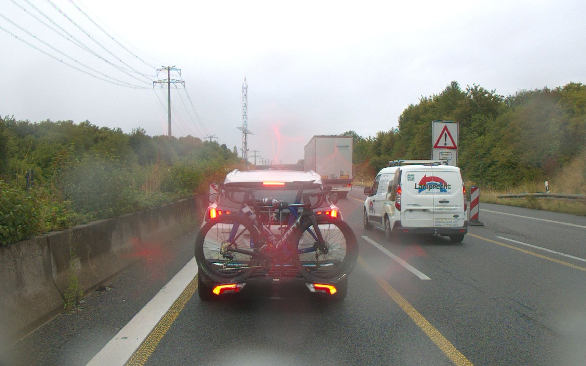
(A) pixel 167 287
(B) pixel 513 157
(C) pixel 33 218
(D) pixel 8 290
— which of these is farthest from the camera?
(B) pixel 513 157

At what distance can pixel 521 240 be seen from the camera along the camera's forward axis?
43.6ft

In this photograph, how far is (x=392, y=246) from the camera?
12151 millimetres

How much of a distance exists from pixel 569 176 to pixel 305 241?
32801 mm

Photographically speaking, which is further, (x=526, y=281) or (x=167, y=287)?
(x=526, y=281)

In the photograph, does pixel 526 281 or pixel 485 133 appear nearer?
pixel 526 281

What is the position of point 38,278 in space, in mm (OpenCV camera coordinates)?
(-2681, 959, 5810)

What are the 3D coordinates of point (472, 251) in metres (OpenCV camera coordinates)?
(3.72, 1.34, 11.46)

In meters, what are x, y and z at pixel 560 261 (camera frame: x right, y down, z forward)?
(4.83, 1.35, 10.03)

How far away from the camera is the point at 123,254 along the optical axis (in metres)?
8.83

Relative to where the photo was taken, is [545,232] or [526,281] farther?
[545,232]

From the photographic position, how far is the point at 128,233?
937 centimetres

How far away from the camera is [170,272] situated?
8783 millimetres

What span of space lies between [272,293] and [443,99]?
2569 inches

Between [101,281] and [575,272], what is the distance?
735 cm

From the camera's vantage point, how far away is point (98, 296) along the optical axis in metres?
6.92

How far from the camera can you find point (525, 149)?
3972cm

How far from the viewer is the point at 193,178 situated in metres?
17.9

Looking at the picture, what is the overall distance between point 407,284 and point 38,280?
15.8 ft

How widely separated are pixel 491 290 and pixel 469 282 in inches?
23.0

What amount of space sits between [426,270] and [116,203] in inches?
202

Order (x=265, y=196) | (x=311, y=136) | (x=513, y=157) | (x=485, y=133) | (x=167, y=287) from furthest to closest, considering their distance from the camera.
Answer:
(x=485, y=133)
(x=513, y=157)
(x=311, y=136)
(x=167, y=287)
(x=265, y=196)

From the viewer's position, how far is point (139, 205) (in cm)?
1012
